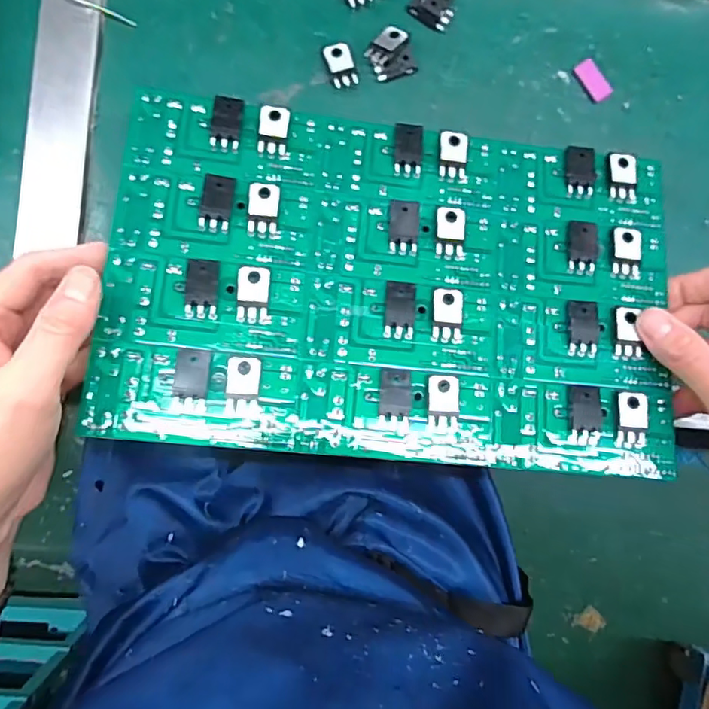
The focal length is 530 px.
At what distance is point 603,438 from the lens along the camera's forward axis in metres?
0.26

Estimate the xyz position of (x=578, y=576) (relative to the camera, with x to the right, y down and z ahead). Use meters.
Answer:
(0.467, 0.464, 1.106)

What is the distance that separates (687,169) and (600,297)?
12.5 centimetres

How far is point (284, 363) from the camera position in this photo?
0.832ft

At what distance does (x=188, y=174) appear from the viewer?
0.27m

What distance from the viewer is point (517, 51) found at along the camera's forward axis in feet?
1.06

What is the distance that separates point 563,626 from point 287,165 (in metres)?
1.15

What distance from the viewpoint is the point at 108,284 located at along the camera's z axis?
0.25 metres

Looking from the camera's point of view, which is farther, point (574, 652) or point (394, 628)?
point (574, 652)

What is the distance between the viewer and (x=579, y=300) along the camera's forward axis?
276 millimetres

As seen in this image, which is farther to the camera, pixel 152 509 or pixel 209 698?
pixel 152 509

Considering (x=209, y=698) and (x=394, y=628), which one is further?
(x=394, y=628)

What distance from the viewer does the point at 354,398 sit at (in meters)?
0.25

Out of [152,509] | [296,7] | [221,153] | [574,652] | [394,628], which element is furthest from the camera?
[574,652]

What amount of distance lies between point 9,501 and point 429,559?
0.914 ft

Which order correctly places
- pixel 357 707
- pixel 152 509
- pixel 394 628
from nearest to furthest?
1. pixel 357 707
2. pixel 394 628
3. pixel 152 509

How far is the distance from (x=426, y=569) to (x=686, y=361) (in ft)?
0.76

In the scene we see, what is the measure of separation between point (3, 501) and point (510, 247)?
260 millimetres

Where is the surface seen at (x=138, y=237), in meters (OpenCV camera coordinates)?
(-0.104, -0.056, 0.255)

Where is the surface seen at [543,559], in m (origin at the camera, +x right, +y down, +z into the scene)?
(0.390, 0.423, 1.094)

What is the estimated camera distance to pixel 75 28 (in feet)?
0.96

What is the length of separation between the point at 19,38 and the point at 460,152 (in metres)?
0.25

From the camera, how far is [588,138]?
0.32 metres
